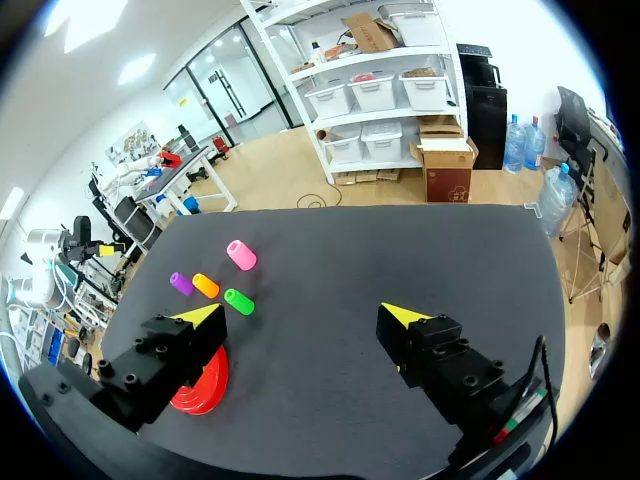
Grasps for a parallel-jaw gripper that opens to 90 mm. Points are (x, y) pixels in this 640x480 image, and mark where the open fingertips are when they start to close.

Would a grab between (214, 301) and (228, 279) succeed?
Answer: No

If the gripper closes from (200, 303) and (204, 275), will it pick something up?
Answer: Yes

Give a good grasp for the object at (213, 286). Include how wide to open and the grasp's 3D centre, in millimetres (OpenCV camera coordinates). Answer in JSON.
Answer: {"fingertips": [[200, 296], [213, 276]], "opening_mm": 51, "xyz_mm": [-207, 108, 386]}

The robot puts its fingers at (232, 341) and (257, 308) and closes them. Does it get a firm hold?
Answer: No

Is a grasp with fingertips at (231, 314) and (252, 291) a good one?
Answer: Yes

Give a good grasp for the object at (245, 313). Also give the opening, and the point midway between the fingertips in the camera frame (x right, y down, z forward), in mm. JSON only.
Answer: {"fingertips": [[234, 314], [249, 292]], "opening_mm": 47, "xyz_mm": [-113, 118, 333]}

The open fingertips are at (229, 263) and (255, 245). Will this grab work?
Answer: Yes

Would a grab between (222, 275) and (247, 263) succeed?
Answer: No

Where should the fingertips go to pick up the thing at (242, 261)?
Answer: [[232, 266], [252, 246]]

